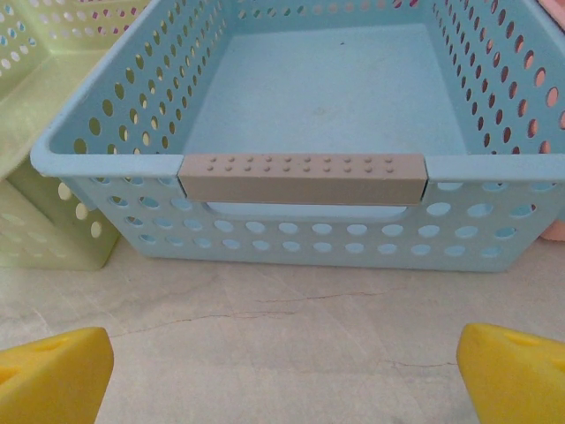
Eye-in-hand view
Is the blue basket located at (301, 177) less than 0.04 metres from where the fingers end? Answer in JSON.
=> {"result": false}
